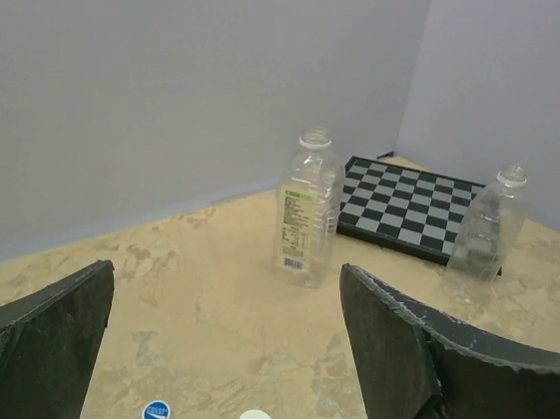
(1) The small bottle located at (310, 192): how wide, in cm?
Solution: I'd estimate 9 centimeters.
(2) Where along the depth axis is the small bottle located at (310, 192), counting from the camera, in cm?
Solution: Somewhere near 50 centimeters.
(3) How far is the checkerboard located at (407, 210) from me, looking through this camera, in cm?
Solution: The checkerboard located at (407, 210) sits about 73 centimeters away.
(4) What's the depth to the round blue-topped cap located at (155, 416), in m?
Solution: The camera is 0.39 meters from the round blue-topped cap located at (155, 416).
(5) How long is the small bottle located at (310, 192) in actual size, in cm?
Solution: Around 23 centimeters long.
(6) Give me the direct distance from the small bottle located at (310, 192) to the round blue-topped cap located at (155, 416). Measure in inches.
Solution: It's about 12 inches.
